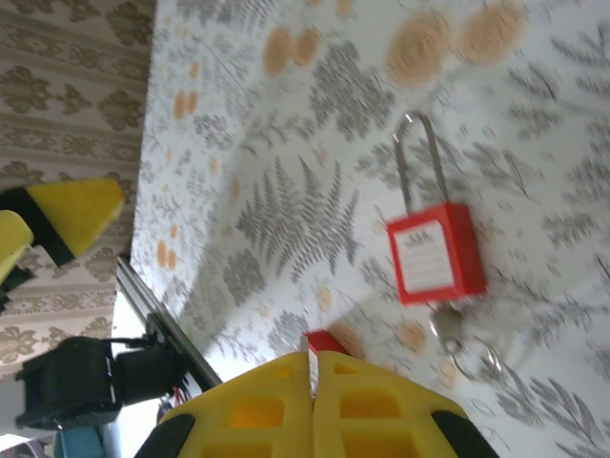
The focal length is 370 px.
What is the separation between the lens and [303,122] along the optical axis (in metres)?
0.287

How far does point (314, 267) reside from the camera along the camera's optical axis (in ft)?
0.903

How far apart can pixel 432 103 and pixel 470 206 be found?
61 mm

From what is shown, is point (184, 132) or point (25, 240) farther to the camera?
point (184, 132)

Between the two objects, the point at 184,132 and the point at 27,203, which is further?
the point at 184,132

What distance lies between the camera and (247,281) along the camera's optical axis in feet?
1.137

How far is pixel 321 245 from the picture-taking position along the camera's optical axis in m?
0.269

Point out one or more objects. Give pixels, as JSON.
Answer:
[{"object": "key", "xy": [311, 368]}]

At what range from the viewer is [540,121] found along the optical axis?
16.2 centimetres

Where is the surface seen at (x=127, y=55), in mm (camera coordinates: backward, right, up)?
(-626, -307, 293)

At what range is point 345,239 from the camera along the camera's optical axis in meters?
0.251

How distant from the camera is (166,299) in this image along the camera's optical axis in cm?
50.5

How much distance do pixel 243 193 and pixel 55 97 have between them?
0.443 metres

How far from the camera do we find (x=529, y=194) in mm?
165

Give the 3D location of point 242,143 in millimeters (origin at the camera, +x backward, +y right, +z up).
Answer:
(-357, -63, 82)

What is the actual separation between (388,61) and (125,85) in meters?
0.567

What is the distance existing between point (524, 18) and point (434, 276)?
12.5 cm

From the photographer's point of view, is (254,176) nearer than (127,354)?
Yes
